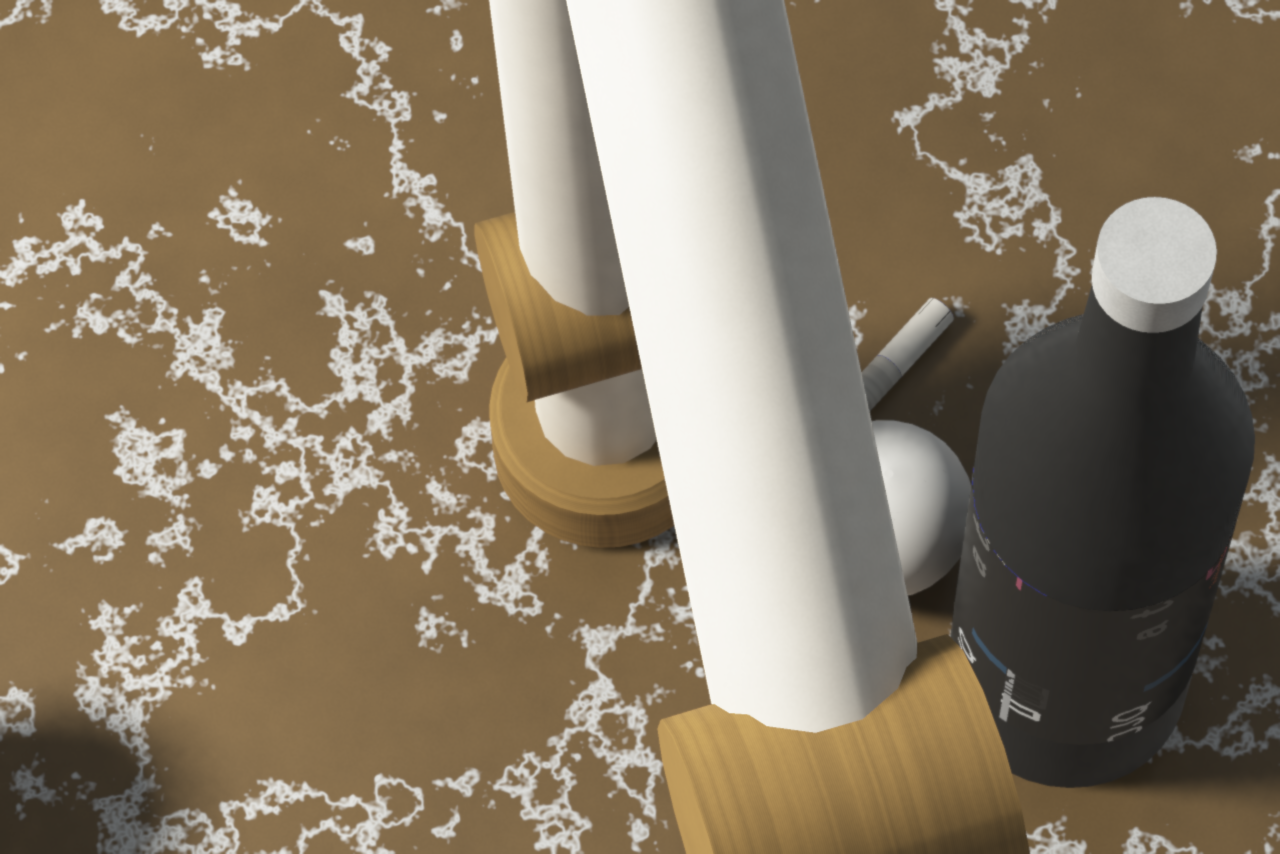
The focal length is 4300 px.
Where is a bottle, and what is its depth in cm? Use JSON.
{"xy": [1104, 509], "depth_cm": 116.3}
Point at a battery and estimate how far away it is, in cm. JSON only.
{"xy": [905, 349], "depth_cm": 139.7}
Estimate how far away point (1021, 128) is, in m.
1.441
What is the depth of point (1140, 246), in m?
1.087
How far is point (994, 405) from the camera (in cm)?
118.7
